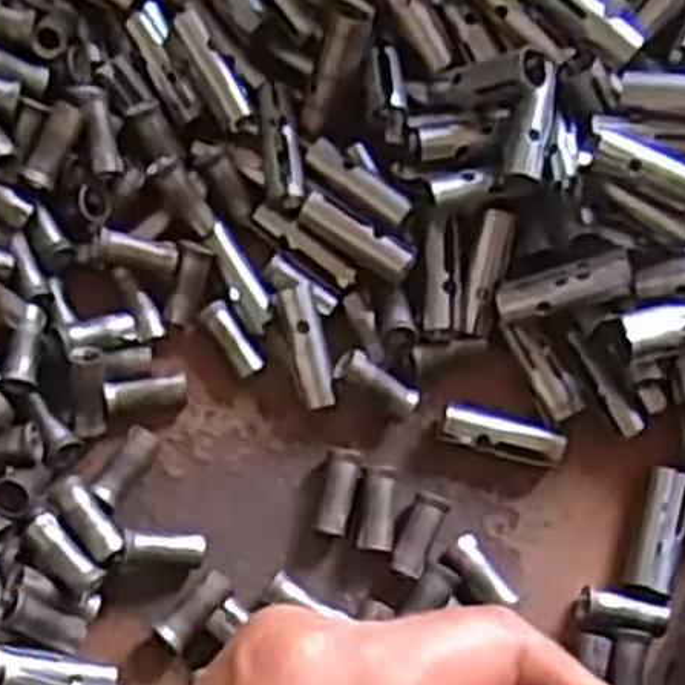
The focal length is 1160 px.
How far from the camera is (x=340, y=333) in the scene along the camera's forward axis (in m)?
0.35

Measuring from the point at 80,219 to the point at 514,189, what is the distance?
0.13 meters

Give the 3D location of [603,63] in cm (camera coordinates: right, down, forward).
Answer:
(7.5, -8.0, 34.8)

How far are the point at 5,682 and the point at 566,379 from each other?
183 mm

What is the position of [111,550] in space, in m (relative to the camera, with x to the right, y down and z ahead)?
(-0.064, 0.058, 0.315)

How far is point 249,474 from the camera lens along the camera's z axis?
345mm

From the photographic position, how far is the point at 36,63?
345mm

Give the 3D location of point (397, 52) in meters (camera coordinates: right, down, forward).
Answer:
(0.016, -0.086, 0.356)

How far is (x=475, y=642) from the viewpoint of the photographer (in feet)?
0.71

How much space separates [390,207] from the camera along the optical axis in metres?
0.35

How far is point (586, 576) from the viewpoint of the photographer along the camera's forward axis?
1.135 ft

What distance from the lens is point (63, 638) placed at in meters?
0.30

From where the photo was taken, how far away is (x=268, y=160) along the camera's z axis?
355 millimetres

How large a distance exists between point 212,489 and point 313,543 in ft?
0.11

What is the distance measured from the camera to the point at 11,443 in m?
0.32

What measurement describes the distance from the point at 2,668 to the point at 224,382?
4.24 inches

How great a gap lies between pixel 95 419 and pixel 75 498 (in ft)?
0.09

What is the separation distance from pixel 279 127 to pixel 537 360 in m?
0.10
